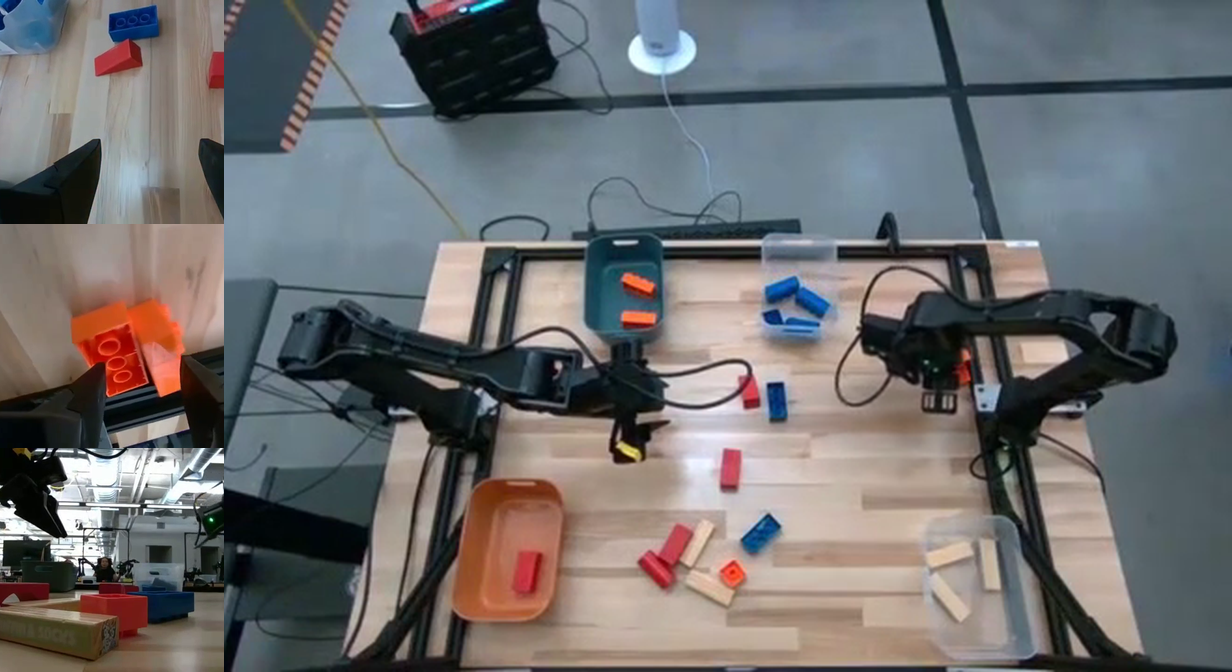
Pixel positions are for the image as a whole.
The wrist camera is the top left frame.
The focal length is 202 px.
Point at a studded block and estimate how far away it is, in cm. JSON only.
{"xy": [134, 22], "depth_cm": 25.8}
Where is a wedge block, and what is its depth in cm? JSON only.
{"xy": [118, 58], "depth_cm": 25.2}
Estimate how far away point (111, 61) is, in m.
0.257
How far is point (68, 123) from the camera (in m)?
0.258
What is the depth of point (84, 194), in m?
0.080
